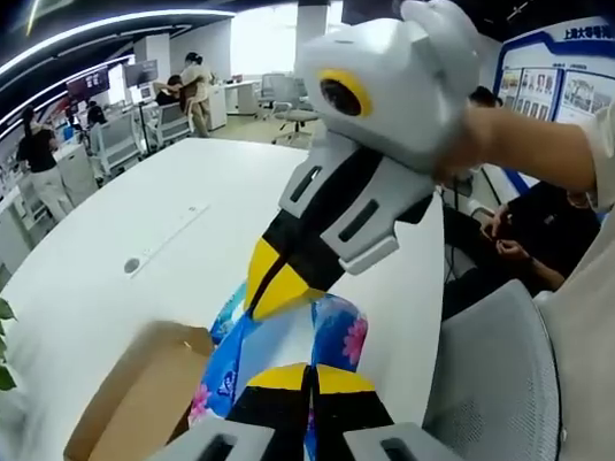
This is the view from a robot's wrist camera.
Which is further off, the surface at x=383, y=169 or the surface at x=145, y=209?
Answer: the surface at x=145, y=209
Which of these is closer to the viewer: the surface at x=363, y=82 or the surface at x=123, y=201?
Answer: the surface at x=363, y=82
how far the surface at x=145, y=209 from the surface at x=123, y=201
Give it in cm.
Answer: approximately 14.6 centimetres
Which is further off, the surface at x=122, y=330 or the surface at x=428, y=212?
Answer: the surface at x=428, y=212
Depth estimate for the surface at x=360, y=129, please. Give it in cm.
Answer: approximately 11.1 centimetres
